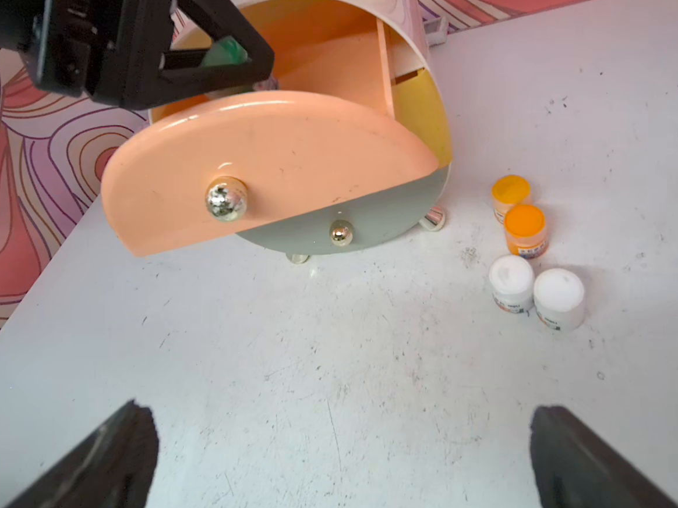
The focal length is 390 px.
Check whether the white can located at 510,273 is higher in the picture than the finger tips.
yes
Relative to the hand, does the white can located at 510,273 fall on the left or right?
right
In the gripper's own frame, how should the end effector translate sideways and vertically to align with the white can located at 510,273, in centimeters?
right by 12.4, down by 9.3
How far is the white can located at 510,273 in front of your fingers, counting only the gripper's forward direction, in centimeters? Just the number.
19.0
